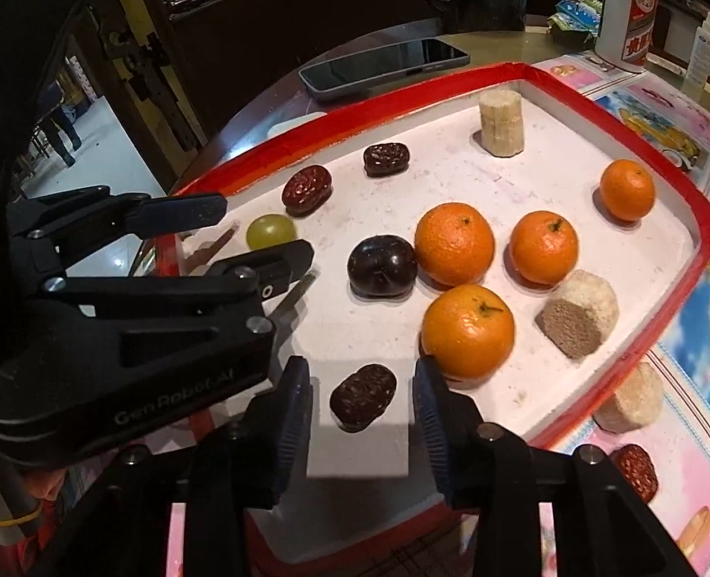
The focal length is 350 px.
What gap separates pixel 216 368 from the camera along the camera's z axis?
0.254 ft

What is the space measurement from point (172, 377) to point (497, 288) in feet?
0.448

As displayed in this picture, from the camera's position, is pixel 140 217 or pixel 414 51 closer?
pixel 140 217

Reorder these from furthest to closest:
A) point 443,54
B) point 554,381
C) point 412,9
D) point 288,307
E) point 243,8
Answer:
point 412,9
point 243,8
point 443,54
point 288,307
point 554,381

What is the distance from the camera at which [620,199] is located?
0.474 feet

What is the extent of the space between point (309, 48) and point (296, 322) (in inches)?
47.38

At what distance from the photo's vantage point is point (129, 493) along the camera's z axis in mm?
54

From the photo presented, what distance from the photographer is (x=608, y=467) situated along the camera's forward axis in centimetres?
5.9

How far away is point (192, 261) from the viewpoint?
0.190 m

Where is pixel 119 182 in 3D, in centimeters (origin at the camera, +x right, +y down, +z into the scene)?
(-152.3, -66.9, 178.0)

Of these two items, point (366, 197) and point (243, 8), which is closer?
point (366, 197)

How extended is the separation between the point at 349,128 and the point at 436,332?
0.151 meters

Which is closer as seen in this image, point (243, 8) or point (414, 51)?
point (414, 51)

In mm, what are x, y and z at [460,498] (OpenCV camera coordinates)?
(24, 49, 67)

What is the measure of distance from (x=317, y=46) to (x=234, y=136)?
0.960 metres

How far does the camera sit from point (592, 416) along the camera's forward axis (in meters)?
0.116

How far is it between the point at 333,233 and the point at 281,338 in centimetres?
6.2

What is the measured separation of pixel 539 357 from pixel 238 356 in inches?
4.70

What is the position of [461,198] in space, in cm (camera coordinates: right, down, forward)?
(5.9, -5.0, 18.2)

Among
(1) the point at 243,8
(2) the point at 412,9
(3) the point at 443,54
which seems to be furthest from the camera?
(2) the point at 412,9

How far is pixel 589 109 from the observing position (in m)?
0.184

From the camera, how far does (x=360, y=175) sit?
8.01 inches

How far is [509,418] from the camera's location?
0.400 ft
